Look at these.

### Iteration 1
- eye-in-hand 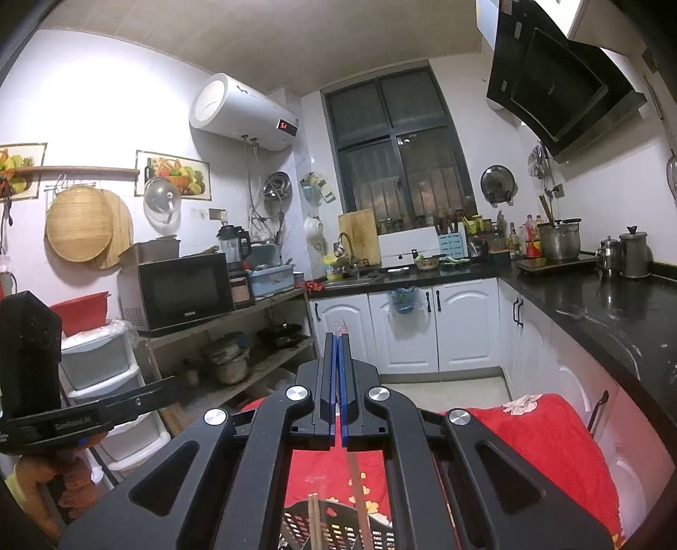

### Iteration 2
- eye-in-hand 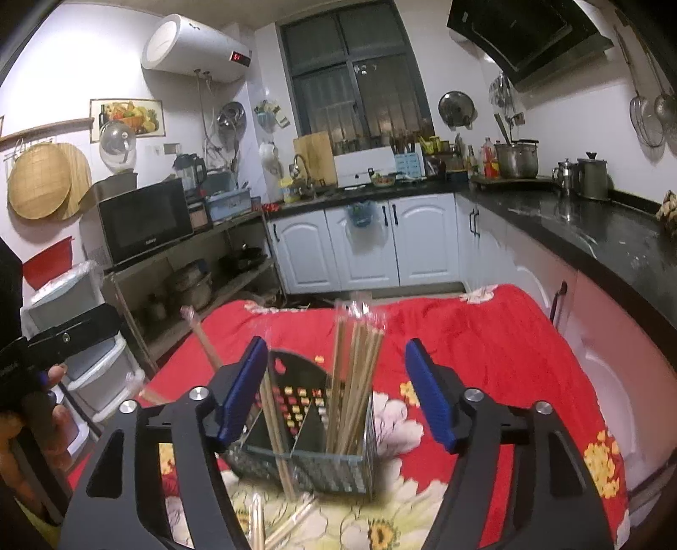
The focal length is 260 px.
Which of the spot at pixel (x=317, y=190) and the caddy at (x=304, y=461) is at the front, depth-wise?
caddy at (x=304, y=461)
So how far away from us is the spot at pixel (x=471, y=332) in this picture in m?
0.40
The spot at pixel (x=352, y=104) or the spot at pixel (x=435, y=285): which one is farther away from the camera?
spot at pixel (x=352, y=104)
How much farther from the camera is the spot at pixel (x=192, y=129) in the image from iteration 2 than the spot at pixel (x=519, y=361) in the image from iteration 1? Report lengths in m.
0.52
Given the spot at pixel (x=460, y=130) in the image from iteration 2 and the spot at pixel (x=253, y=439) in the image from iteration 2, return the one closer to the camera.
spot at pixel (x=253, y=439) in the image from iteration 2
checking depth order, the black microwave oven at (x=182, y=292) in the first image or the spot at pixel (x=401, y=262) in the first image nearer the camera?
black microwave oven at (x=182, y=292) in the first image
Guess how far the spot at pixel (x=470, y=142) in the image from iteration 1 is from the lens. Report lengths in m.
1.69
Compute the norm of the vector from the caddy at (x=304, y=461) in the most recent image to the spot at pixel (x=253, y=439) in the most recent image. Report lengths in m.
0.06
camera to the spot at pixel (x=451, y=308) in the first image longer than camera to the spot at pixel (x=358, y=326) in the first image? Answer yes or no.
no
